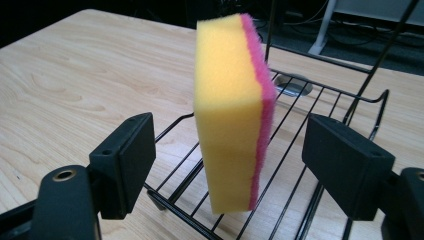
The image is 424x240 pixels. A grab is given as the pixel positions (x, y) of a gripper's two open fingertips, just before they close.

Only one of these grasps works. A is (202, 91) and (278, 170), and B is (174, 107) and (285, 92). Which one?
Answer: B

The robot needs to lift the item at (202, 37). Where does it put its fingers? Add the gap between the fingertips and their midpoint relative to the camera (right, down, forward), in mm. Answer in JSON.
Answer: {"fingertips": [[173, 103], [286, 90]], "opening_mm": 61, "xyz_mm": [10, -12, 118]}

